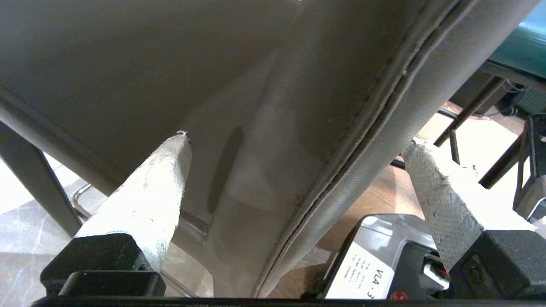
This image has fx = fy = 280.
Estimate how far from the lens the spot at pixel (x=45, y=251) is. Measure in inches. about 26.2 inches
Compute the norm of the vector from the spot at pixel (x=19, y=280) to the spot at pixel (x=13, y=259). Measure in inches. about 2.2 inches
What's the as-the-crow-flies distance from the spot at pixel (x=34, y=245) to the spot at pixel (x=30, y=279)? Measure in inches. about 3.1 inches
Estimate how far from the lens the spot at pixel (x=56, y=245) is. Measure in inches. about 26.8 inches
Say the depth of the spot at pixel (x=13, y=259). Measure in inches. about 25.0 inches
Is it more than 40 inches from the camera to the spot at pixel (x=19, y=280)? no
